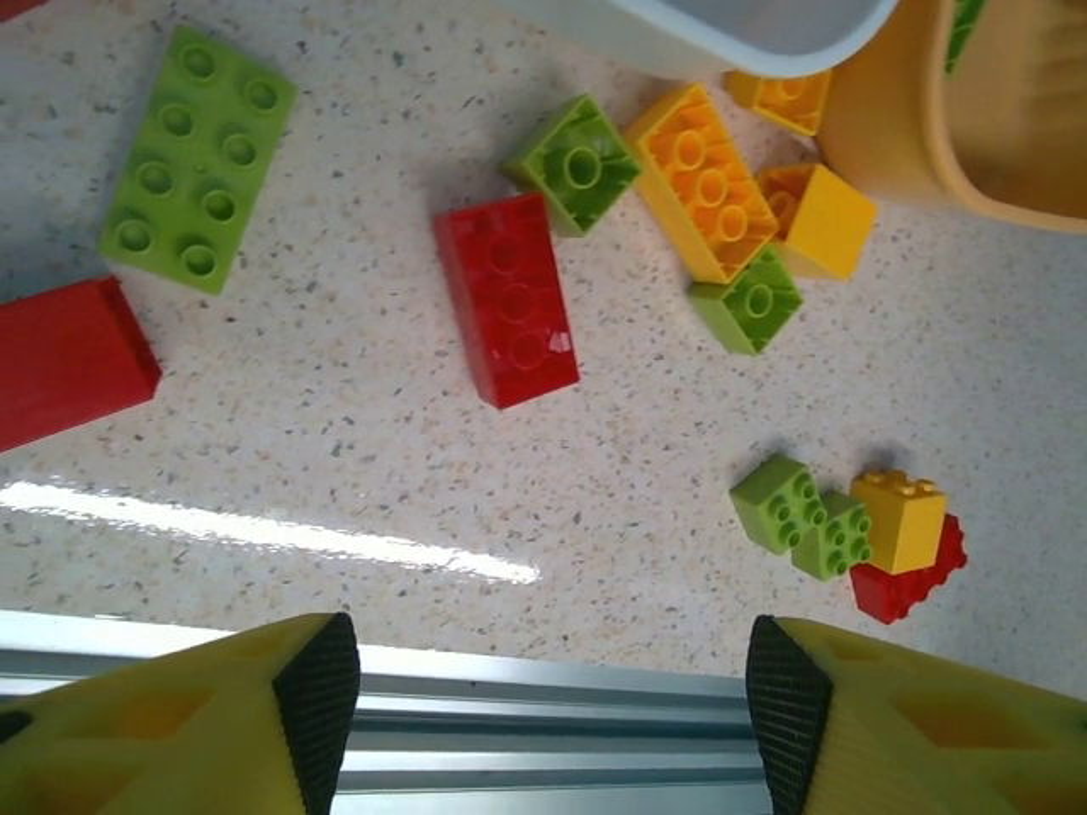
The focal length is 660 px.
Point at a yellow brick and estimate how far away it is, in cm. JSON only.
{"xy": [824, 219], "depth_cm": 24.7}
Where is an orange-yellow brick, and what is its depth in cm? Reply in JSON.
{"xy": [697, 182], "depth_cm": 23.0}
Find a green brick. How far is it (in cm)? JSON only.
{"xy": [213, 126], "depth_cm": 17.7}
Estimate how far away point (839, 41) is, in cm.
18.4
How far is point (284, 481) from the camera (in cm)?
21.5
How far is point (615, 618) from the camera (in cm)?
28.9
